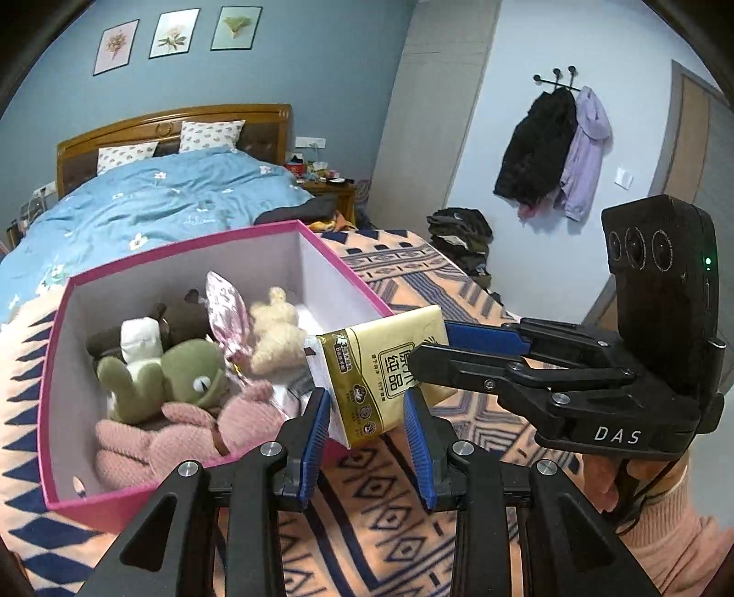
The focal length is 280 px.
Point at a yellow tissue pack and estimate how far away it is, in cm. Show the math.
Pixel: (381, 372)
Opposite edges: (370, 322), (397, 424)
Size in the image = √((397 − 370)² + (424 − 322)²) = 106 px
Real size ≈ 5.0 cm
Depth = focal length × real size ÷ size in the image = 280 × 5.0 ÷ 106 = 13.2 cm
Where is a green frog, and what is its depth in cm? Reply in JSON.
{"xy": [184, 372], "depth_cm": 19.5}
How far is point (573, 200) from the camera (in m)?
0.97
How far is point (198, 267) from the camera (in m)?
0.27
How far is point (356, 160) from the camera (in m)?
2.08
